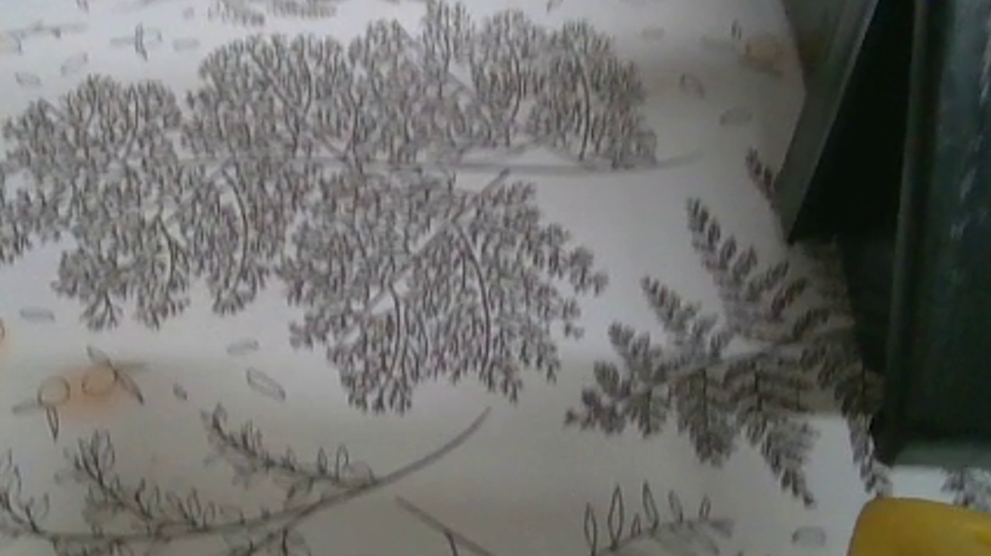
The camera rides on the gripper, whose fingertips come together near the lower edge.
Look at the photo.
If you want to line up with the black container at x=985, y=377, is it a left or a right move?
Right.
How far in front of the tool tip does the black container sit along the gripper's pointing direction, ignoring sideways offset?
1.2 in.
